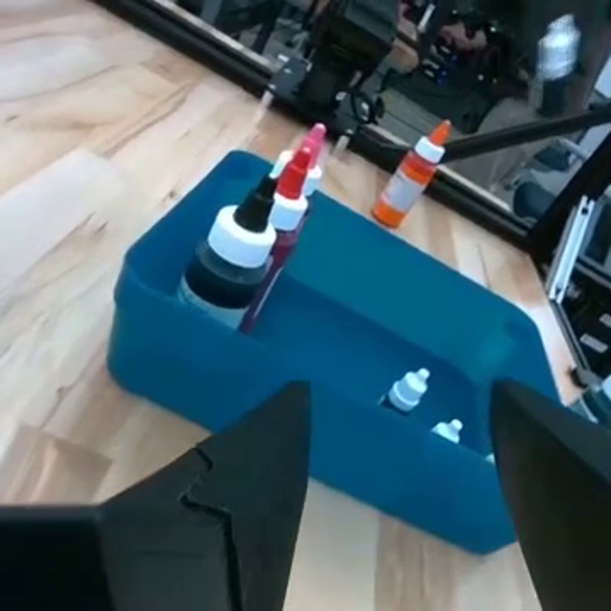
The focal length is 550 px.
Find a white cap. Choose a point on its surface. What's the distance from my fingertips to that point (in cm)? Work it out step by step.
Where the fingertips would meet: at (406, 407), depth ≈ 11.0 cm
White cap: at (243, 246), depth ≈ 23.8 cm
Ahead = object depth − fingertip depth = 23.8 − 11.0 = 12.8 cm
Right of the fingertips ≈ -5.8 cm
Down from the fingertips ≈ -4.7 cm
Total distance = √(ahead² + right² + down²) = √(12.8² + (-5.8)² + (-4.7)²) = 14.8 cm
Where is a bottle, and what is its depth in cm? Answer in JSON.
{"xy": [409, 180], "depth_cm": 56.7}
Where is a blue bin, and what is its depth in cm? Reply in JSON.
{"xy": [375, 314], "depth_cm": 43.2}
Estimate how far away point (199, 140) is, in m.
0.515
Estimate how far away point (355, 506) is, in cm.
28.8
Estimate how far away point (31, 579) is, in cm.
3.5
